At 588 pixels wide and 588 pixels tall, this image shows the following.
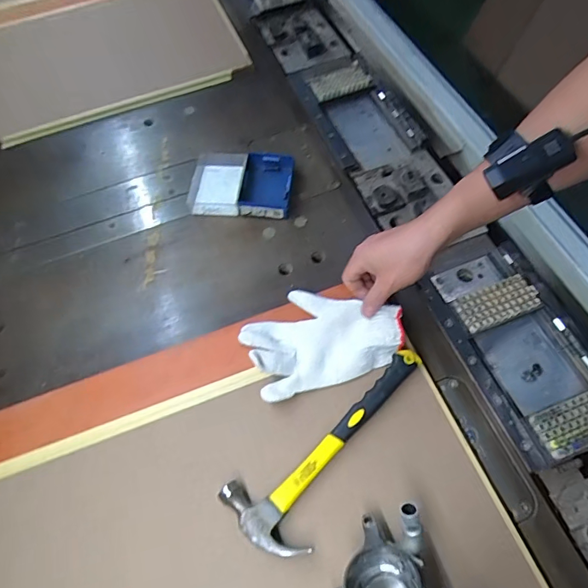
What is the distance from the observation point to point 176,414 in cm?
51.2

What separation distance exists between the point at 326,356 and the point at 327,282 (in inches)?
4.81

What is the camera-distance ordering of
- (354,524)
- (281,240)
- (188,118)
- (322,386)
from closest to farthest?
(354,524) → (322,386) → (281,240) → (188,118)

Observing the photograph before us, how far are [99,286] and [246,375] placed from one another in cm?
27.8

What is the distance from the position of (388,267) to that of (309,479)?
24.8 centimetres

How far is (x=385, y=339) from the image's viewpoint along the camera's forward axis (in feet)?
1.651

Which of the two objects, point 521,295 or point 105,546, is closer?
point 105,546

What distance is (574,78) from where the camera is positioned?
388 millimetres

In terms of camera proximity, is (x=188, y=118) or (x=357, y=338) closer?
(x=357, y=338)

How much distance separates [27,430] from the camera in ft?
1.680

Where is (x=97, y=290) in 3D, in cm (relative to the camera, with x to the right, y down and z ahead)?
(-29.4, -0.5, 62.7)

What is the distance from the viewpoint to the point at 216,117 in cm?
77.3

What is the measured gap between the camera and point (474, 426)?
1.621 ft

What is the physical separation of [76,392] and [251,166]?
41.6 cm

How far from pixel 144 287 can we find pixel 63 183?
0.274 metres

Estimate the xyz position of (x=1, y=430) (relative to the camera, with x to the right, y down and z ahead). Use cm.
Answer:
(-35.8, 16.7, 51.4)

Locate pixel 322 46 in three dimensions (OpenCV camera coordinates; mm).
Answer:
(60, -519, 878)

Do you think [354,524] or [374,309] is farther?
[374,309]

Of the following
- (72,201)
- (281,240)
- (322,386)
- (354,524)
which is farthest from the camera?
(72,201)

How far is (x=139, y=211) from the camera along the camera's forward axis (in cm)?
69.2

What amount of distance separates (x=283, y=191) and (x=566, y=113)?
0.385 meters

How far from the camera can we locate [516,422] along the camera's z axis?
492mm

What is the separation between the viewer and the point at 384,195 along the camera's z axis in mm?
660
